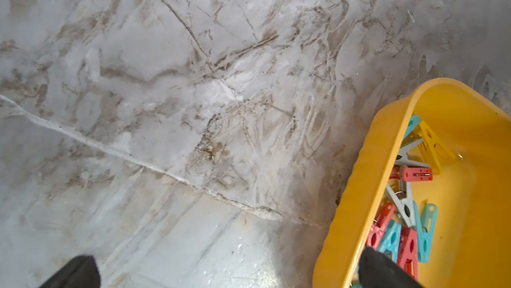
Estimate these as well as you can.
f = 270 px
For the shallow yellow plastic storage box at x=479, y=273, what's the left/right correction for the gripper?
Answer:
0.246 m right
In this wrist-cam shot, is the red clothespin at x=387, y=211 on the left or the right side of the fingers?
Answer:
right
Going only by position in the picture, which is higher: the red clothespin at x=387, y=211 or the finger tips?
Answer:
the red clothespin at x=387, y=211
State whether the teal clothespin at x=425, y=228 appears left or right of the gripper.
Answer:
right
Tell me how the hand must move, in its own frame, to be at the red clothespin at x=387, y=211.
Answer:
0.158 m right / 0.123 m down / 0.142 m forward
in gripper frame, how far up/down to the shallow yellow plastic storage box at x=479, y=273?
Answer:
0.167 m down
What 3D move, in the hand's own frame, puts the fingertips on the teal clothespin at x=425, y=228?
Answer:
0.205 m right / 0.147 m down / 0.142 m forward
